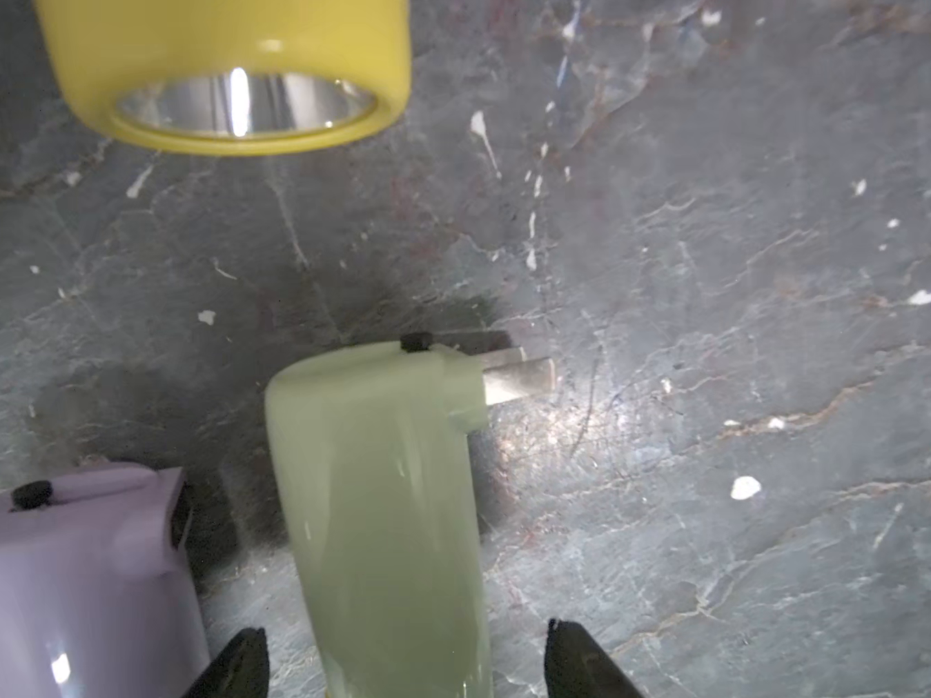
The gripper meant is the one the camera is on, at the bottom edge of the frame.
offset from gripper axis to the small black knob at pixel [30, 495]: Left by 0.07 m, up by 0.03 m.
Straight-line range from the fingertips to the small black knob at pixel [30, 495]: 0.08 m.
